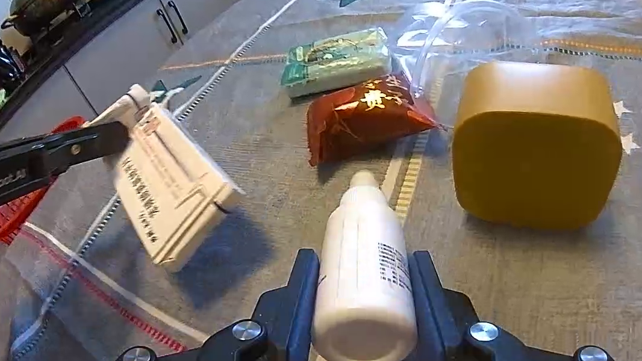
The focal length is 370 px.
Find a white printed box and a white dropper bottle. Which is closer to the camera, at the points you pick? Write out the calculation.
White printed box: pixel (174, 182), depth ≈ 16.2 cm
White dropper bottle: pixel (364, 266), depth ≈ 9.9 cm
Compare the depths: 9.9 < 16.2
Closer to the camera: white dropper bottle
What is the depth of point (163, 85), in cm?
35.7
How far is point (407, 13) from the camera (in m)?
0.325
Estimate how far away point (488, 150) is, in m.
0.123
